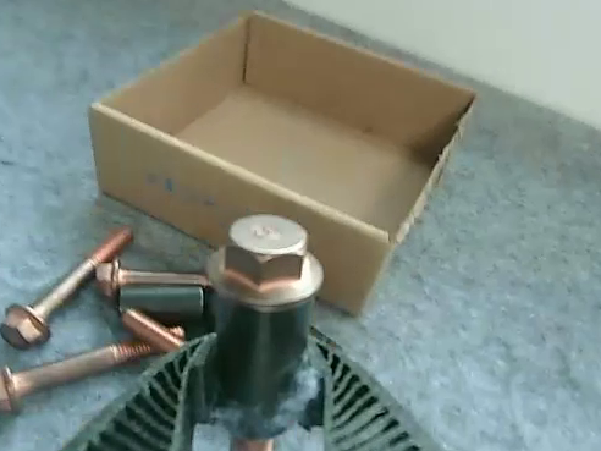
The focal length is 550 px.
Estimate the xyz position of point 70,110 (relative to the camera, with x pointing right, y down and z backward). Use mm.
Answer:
(-138, -69, -331)

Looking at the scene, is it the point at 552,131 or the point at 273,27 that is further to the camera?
the point at 552,131

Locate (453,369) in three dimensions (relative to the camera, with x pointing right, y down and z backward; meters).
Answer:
(0.066, 0.063, -0.239)

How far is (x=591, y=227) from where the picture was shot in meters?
0.325

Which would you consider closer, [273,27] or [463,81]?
[273,27]

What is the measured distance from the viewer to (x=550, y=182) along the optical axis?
13.88 inches

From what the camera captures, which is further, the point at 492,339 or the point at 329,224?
the point at 492,339

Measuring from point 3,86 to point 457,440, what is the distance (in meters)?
0.322

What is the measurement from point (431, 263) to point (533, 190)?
0.105 metres

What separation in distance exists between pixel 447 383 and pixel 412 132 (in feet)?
0.543

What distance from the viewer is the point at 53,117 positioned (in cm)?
32.4

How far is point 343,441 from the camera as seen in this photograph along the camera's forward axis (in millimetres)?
91

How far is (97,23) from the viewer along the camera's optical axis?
16.31 inches

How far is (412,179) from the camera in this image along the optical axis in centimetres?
32.7

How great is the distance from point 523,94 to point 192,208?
11.64 inches

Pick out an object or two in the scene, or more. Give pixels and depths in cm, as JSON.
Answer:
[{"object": "black cylindrical sleeve", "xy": [260, 344], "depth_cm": 9.9}, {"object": "copper hex bolt", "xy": [265, 262], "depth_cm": 9.2}]

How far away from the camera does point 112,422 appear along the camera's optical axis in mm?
90

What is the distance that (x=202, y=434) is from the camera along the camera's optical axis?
20.1 centimetres
